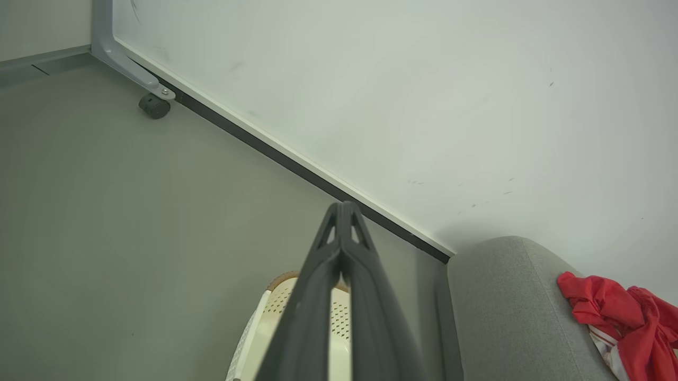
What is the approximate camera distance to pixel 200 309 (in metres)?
0.454

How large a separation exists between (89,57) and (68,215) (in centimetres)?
45.4

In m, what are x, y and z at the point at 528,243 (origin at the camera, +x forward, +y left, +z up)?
(0.646, -0.487, -0.105)

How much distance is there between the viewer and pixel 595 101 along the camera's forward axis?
544mm

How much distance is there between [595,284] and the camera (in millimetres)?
492

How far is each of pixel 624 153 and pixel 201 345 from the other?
3.403ft

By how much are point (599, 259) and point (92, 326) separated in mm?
1337

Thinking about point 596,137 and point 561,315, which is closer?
point 561,315

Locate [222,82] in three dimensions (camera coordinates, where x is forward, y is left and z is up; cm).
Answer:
(63.7, 29.7, 30.4)

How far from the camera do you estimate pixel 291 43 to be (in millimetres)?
563

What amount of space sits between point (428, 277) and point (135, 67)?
101.2 centimetres

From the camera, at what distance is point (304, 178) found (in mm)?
801

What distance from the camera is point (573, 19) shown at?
0.461 meters

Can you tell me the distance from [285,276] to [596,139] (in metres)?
0.789

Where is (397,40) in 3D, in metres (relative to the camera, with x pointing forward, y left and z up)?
(0.534, -0.123, 0.345)

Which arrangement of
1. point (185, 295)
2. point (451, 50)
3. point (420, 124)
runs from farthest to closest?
1. point (420, 124)
2. point (451, 50)
3. point (185, 295)

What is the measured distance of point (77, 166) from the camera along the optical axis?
45.7 centimetres

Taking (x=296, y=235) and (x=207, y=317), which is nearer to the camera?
(x=207, y=317)

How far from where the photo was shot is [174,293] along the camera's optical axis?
44.5cm

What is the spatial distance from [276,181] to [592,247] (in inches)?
40.97

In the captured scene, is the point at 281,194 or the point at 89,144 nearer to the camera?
the point at 89,144

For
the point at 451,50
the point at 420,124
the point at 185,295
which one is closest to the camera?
the point at 185,295

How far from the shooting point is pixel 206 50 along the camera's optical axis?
1.945ft
